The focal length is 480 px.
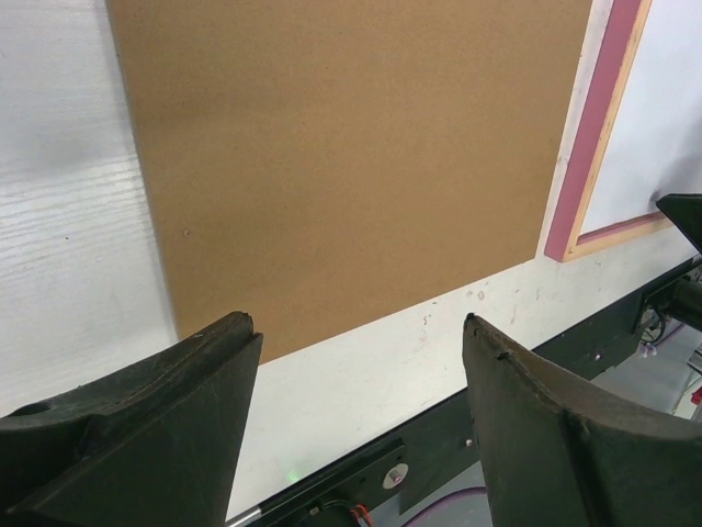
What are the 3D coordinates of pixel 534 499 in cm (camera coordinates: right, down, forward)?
(3.1, 4.0, 7.8)

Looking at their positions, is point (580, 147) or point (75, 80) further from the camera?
point (580, 147)

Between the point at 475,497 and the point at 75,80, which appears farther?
the point at 475,497

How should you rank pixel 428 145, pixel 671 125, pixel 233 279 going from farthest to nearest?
pixel 671 125 > pixel 428 145 > pixel 233 279

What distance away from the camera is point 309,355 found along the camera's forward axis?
32.0 cm

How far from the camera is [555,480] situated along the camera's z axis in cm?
6.9

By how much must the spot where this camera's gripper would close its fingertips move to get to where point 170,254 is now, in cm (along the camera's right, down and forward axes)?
(-9.0, -2.3, 8.5)

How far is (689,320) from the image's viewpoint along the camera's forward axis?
2.110 ft

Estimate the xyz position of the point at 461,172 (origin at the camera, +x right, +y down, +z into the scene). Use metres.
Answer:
(0.075, -0.061, 0.320)

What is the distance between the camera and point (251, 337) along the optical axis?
14.1cm

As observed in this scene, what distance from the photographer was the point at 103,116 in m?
0.196

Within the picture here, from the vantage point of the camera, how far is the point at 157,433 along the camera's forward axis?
84 millimetres

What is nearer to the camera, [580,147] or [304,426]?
[304,426]

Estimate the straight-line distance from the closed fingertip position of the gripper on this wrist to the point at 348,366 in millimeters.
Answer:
206

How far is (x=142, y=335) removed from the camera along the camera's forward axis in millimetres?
247

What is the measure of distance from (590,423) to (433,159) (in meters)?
0.255

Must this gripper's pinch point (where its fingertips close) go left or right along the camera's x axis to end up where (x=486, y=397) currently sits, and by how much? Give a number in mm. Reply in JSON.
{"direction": "right", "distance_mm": 31}

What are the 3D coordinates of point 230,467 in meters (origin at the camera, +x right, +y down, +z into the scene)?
(-0.031, 0.053, 0.124)

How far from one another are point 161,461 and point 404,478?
0.420 metres

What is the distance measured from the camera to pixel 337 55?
0.777ft

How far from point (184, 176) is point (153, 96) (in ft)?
0.120

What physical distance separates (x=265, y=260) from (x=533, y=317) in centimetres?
31.7

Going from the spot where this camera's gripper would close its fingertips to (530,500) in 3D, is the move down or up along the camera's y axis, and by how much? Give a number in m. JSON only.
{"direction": "down", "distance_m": 0.023}

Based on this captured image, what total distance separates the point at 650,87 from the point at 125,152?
0.433 m

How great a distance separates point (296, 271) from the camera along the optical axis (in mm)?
281

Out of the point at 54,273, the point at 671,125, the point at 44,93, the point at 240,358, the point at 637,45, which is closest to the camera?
the point at 240,358

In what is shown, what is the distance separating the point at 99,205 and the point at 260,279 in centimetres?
9.0
